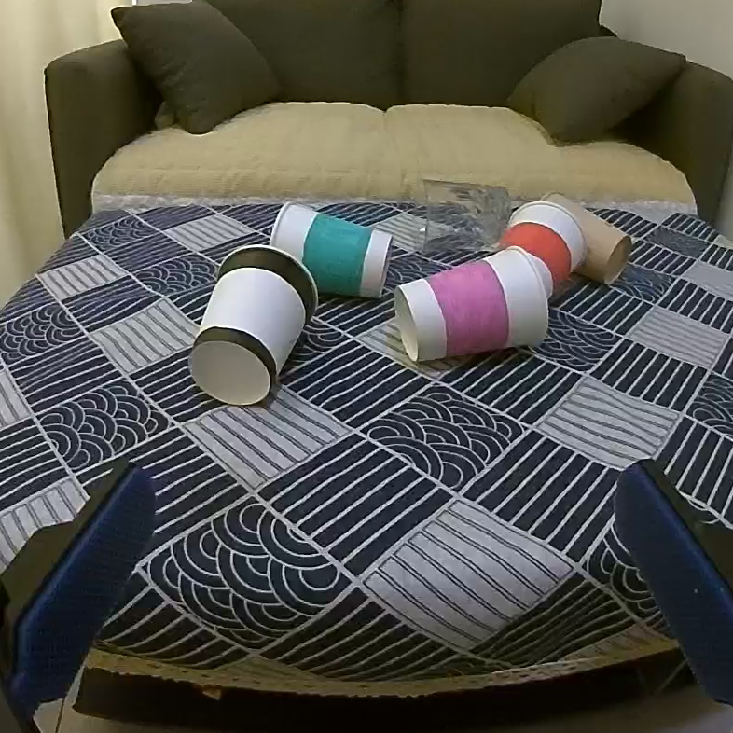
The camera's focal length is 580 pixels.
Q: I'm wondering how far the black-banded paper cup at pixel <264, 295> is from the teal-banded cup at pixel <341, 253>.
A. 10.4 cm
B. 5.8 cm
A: A. 10.4 cm
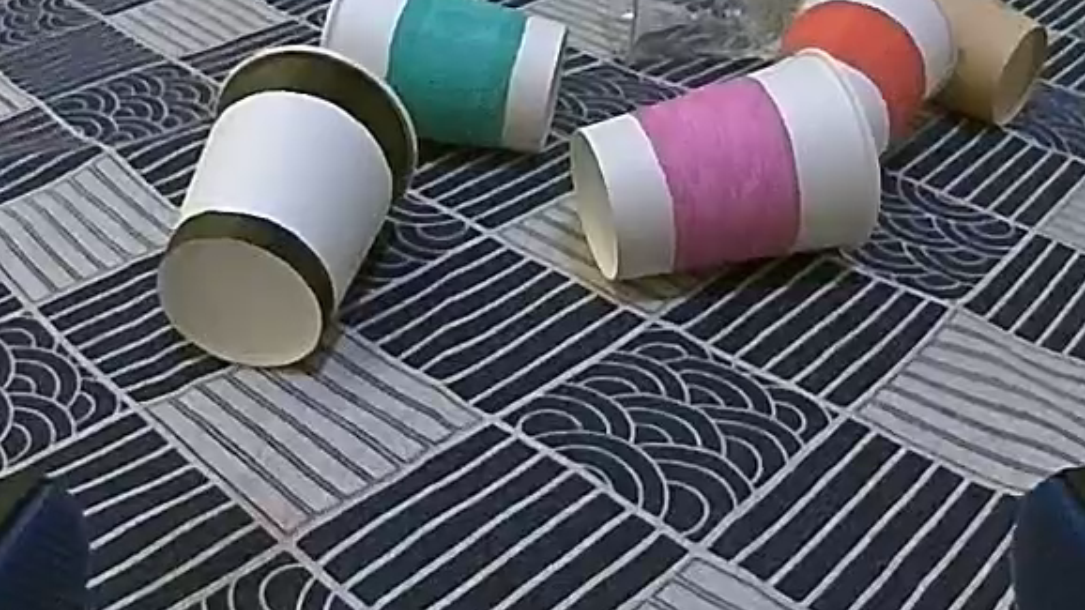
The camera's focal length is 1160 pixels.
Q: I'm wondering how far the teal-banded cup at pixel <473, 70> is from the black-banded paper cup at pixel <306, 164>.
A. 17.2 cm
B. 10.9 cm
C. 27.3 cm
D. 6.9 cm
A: B. 10.9 cm
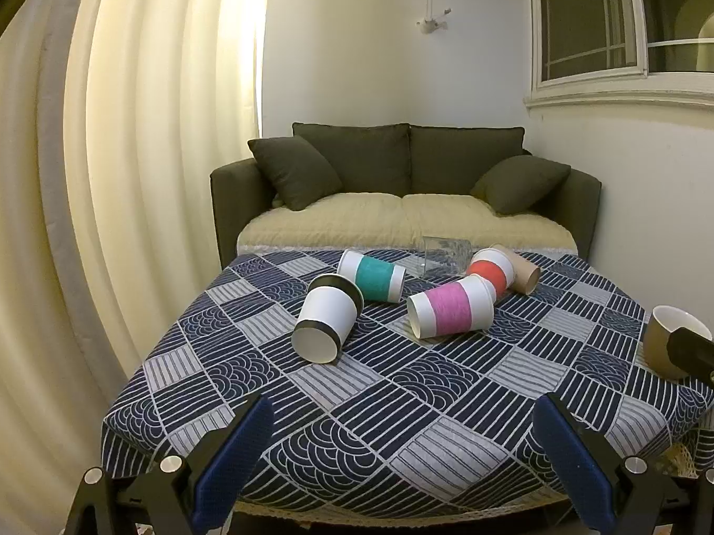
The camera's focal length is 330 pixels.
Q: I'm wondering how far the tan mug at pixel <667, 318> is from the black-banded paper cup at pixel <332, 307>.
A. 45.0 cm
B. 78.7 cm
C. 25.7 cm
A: A. 45.0 cm
